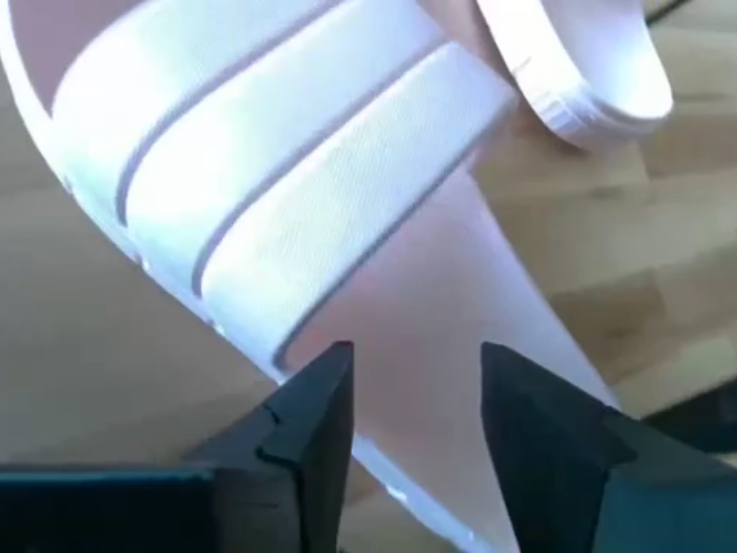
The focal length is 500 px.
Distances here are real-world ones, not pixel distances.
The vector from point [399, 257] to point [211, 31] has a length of 9.1 cm.
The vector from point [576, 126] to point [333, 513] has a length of 18.4 cm.
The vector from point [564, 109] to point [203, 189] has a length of 15.8 cm.
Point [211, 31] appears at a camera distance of 10.5 cm.
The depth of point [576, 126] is 20.4 cm.
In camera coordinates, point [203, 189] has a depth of 10.0 cm.
